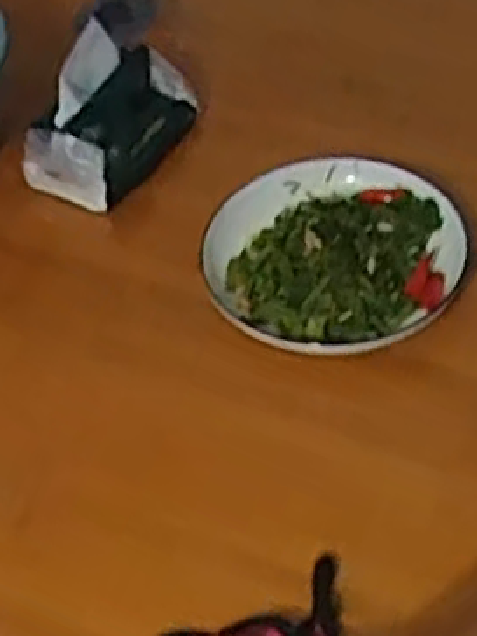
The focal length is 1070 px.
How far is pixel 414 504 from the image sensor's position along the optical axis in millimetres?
716

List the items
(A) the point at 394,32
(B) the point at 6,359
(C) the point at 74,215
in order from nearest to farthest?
(B) the point at 6,359 → (C) the point at 74,215 → (A) the point at 394,32

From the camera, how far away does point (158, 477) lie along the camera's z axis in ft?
2.488

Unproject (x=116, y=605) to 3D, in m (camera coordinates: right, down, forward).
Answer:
(-0.075, 0.178, 0.687)

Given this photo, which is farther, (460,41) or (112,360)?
(460,41)

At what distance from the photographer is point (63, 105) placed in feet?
3.000

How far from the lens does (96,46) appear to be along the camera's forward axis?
0.931 m

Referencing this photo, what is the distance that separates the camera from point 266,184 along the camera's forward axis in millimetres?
906

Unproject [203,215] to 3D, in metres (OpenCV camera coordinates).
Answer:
(-0.030, -0.088, 0.929)

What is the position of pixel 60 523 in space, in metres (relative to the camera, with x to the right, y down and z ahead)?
(-0.119, 0.138, 0.749)

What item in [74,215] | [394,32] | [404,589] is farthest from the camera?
[394,32]

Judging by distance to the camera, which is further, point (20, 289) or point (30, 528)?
point (20, 289)

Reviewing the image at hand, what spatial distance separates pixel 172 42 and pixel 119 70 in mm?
224

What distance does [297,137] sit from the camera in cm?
95.5

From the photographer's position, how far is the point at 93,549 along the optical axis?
72.8 centimetres

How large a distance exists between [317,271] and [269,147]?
19.6 cm

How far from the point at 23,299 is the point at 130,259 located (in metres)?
0.092

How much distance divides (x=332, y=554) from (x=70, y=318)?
1.007 feet

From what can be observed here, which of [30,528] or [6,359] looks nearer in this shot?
[30,528]

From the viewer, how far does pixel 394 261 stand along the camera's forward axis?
82.8 cm

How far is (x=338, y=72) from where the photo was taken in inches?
39.12

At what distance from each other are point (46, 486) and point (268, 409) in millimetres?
163

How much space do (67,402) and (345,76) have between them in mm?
407
